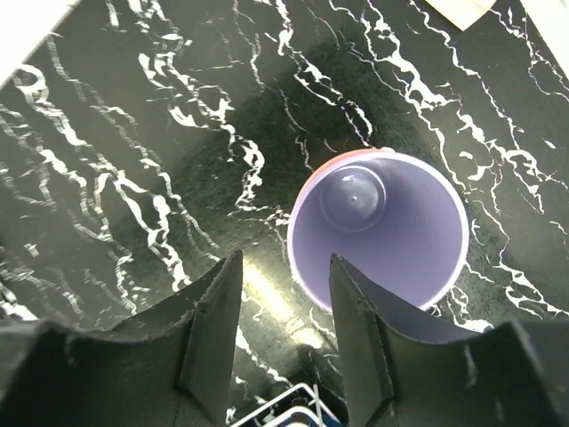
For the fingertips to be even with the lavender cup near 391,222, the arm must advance 3.6 inches.
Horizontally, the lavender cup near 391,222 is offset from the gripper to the right.
